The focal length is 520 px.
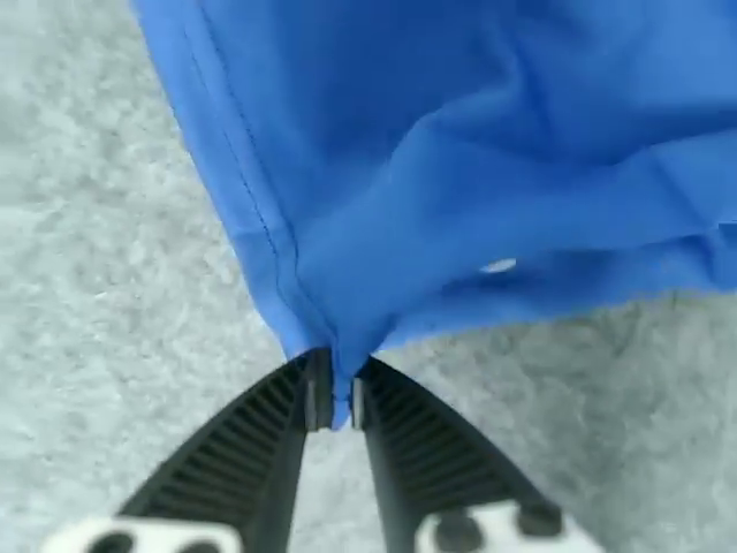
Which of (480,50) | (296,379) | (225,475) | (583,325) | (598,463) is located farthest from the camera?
(598,463)

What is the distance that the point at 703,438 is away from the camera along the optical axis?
0.211 metres

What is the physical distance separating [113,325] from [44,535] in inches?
4.48

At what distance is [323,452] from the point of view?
21.3cm

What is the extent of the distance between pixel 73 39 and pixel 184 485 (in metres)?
0.145

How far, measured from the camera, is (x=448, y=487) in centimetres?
8.6

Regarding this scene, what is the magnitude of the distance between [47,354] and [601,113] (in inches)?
8.31

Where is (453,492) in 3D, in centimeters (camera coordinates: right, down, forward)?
(1.4, 3.5, 8.5)

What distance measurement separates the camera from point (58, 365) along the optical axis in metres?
0.200

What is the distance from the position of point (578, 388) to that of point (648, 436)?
3.9 cm

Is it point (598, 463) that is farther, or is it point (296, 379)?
point (598, 463)

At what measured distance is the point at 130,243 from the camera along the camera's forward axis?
0.183 m

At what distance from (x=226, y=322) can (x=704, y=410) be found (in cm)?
19.0

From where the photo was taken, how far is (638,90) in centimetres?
15.4

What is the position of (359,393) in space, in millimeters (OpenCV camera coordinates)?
(-1, 27, 121)

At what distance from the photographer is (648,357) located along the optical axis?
19.8 centimetres

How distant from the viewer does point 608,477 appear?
218 mm

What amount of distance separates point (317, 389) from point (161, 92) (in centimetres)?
11.0

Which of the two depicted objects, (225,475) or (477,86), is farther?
(477,86)

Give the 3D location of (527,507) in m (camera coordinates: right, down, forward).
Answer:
(0.024, 0.034, 0.079)

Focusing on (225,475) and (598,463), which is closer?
(225,475)

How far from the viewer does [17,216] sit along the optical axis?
0.592ft

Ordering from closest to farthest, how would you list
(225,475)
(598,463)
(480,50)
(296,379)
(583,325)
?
1. (225,475)
2. (296,379)
3. (480,50)
4. (583,325)
5. (598,463)
